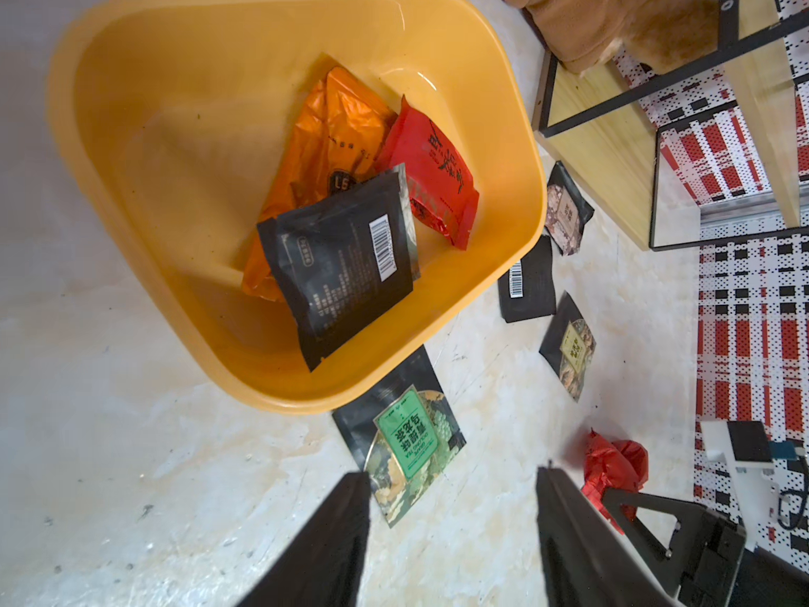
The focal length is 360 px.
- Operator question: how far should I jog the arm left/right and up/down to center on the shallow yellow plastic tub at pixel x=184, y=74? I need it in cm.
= left 12.0 / up 9.6
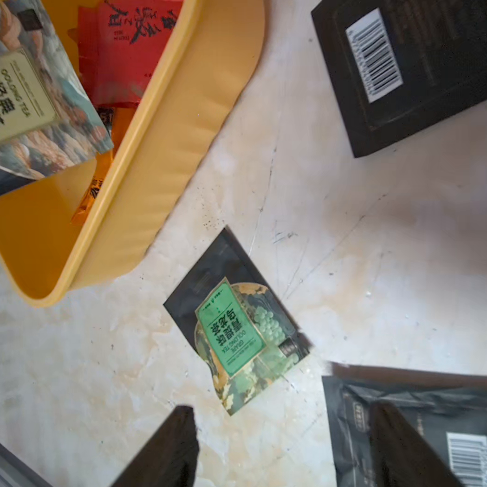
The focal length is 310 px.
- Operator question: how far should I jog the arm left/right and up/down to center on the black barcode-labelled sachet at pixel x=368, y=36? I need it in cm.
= right 4.2 / up 10.8
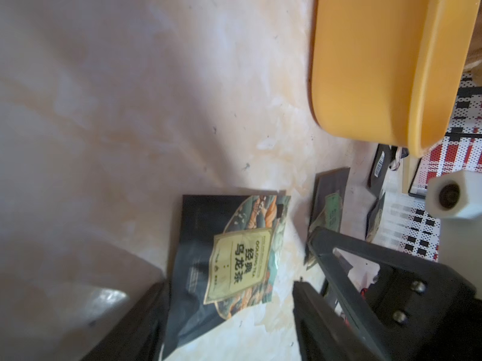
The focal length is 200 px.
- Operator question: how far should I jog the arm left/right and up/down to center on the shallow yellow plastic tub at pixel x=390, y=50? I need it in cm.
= right 7.9 / up 9.6
